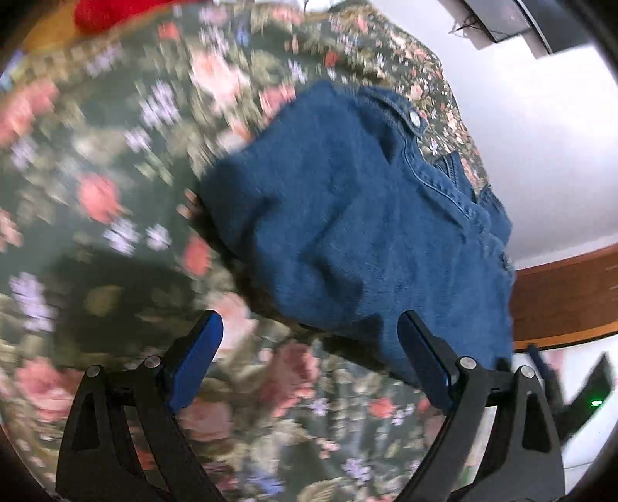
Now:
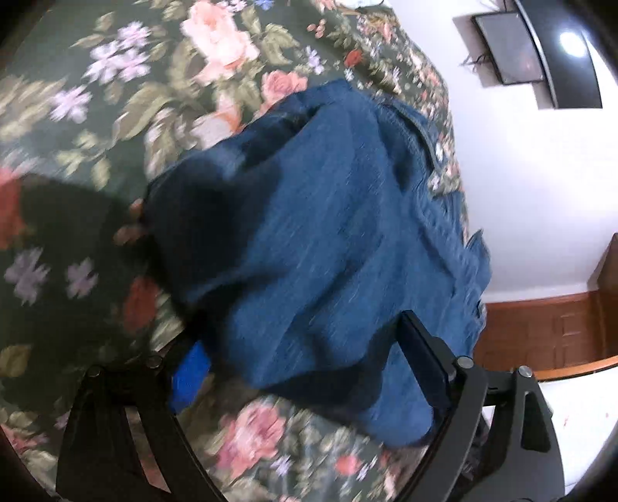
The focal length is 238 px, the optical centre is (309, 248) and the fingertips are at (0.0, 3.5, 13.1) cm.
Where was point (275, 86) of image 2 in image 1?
[269, 100]
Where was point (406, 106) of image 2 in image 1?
[378, 89]
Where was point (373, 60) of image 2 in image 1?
[349, 56]
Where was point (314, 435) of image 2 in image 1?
[347, 375]
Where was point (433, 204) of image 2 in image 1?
[428, 166]
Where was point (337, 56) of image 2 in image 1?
[317, 61]
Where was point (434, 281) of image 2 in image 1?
[441, 230]
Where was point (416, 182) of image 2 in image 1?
[401, 149]
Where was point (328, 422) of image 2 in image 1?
[360, 363]
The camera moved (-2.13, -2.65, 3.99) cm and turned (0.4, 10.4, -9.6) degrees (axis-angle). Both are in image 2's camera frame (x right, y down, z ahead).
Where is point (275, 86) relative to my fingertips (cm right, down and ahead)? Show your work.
Match in image 1: (269, 100)
Lens distortion: too large to triangulate
Estimated depth ≈ 12.7 cm
Right of the camera ≈ -2.2 cm
Down from the camera ≈ -10.5 cm
Offset = (right, down, depth) - fingertips = (-2.2, -10.5, 12.7) - (0.0, 3.5, 13.1) = (-2.2, -14.0, -0.4) cm
Between the fingers? no
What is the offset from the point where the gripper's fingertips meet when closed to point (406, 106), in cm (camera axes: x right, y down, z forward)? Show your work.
Match in image 1: (378, 89)
Lens distortion: large, but it mostly cancels out here
Corrected for the turn = (378, 89) rotated by (-0.4, -10.4, 9.6) degrees = (357, 108)
Parallax in x = 357 - 406 = -49 px
Pixels from centre = 357 - 309 = 48 px
Depth = (focal length * move right - pixels from centre * move ahead) / parallax = (238 * (-2.13) - 48 * 3.99) / (-49) = (-506.94 - 191.52) / (-49) = -698.46 / (-49) = 14.3 cm
Right of the camera ≈ 7.2 cm
Down from the camera ≈ -10.6 cm
Offset = (right, down, depth) - fingertips = (7.2, -10.6, 14.3) - (0.0, 3.5, 13.1) = (7.2, -14.1, 1.2) cm
Between the fingers? no
